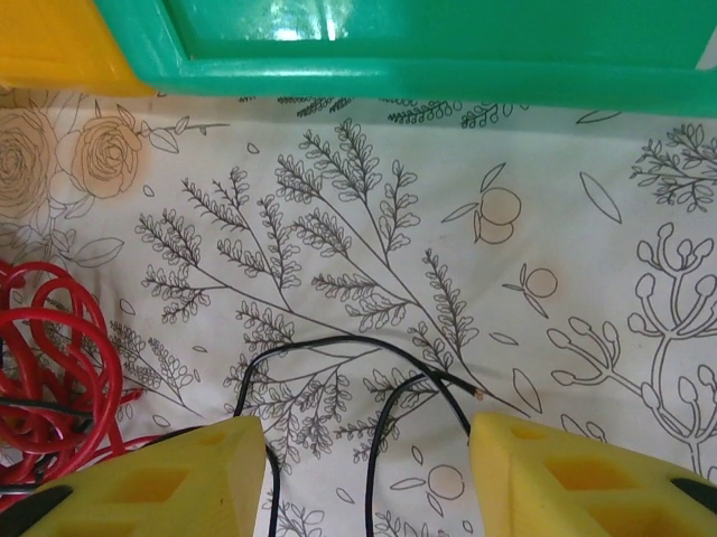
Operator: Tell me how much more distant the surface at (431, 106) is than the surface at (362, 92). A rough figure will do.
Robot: 2 cm
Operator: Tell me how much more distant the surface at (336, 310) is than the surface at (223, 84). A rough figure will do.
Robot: 3 cm
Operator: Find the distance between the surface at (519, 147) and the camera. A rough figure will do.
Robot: 10 cm
